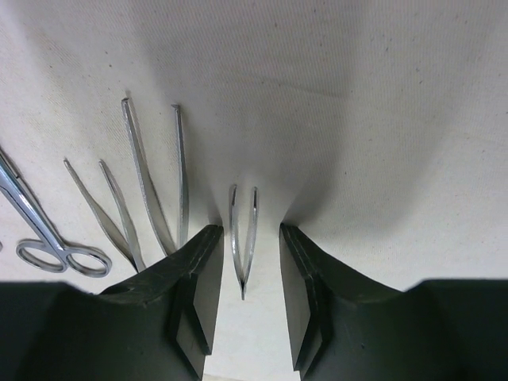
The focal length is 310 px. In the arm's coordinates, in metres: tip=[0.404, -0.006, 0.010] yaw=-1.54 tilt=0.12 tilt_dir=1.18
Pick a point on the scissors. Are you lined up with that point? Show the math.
Scissors: pixel (14, 190)
Spot straight below the gripper: (246, 228)
Offset right in the picture ≈ -0.104 m
Offset up in the picture ≈ 0.019 m
Picture right, in the arm's axes = (cos(yaw), sin(yaw)) = (cos(-1.54), sin(-1.54)) = (0.031, -1.000)
Picture up, in the arm's axes = (-sin(yaw), cos(yaw)) = (1.000, 0.031)
Move = offset right * picture right + offset up * picture up = -0.104 * (0.031, -1.000) + 0.019 * (1.000, 0.031) = (0.016, 0.105) m
Goal = tip + move = (0.404, -0.006) + (0.016, 0.105) = (0.420, 0.099) m
Distance to move = sqrt(0.016^2 + 0.105^2) = 0.106 m
Lined up (within 0.02 m)? 0.106 >= 0.02, so no
